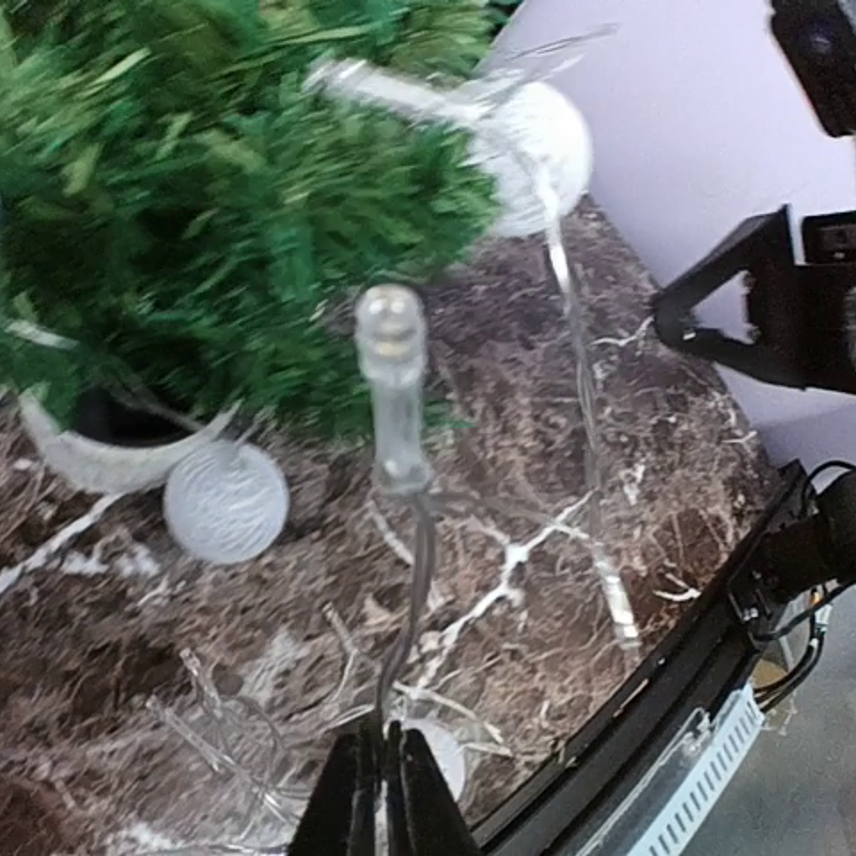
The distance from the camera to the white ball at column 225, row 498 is 22.9cm.
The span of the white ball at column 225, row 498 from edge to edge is 5.0cm.
